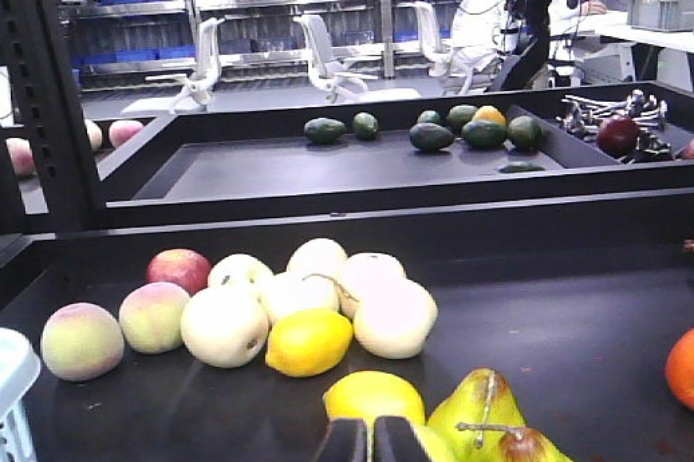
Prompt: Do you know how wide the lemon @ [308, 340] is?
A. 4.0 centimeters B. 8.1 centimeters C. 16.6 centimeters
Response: B

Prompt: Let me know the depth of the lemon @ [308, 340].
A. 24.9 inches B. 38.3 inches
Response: A

